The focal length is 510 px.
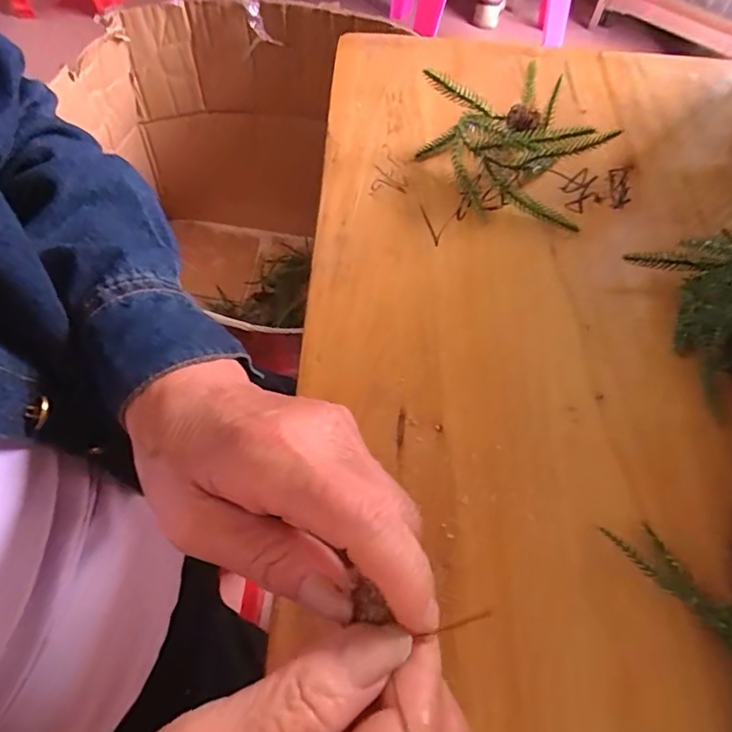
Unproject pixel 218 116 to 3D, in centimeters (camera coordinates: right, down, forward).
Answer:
(-31.8, -54.0, 108.5)

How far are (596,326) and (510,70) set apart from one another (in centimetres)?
25.5

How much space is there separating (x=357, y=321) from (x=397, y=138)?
175 millimetres

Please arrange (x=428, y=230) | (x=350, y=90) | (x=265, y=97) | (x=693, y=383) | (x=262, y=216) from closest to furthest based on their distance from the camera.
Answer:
1. (x=693, y=383)
2. (x=428, y=230)
3. (x=350, y=90)
4. (x=265, y=97)
5. (x=262, y=216)

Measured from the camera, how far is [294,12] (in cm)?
89.7

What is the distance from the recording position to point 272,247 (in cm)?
122.3

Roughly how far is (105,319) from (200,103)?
3.244 feet

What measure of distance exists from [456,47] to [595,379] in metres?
0.33

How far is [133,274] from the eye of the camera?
9.50 inches

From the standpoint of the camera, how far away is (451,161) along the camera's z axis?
36.4 cm

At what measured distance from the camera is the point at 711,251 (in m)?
0.30

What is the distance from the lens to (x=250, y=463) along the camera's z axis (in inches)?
6.38

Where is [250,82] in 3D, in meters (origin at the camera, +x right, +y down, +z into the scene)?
(-0.233, -0.576, 1.012)

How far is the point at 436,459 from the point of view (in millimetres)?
272

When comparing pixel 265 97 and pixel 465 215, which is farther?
pixel 265 97

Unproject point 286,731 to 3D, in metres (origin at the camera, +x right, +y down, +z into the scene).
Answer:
(-0.021, 0.096, 0.139)

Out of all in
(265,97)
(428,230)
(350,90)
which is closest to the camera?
(428,230)

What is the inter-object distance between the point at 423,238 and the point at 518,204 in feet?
0.24

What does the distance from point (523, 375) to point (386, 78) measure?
0.28 meters

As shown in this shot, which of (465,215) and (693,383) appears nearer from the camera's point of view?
(693,383)

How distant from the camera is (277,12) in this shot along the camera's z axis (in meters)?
0.91

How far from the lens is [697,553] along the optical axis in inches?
9.73

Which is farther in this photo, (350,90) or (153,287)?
(350,90)
